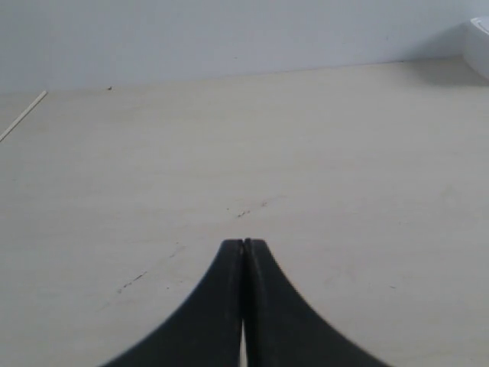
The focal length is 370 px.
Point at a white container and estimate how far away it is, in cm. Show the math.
Location: (482, 45)
Opposite edges: (476, 17), (476, 71)
Size in the image = 71 − 17 = 54 px
True size ≈ 8.5 cm
Depth = focal length × true size / size in the image = 370 × 8.5 / 54 = 58.2 cm
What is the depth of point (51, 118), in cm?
61.1
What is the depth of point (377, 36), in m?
0.631
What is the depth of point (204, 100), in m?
0.612
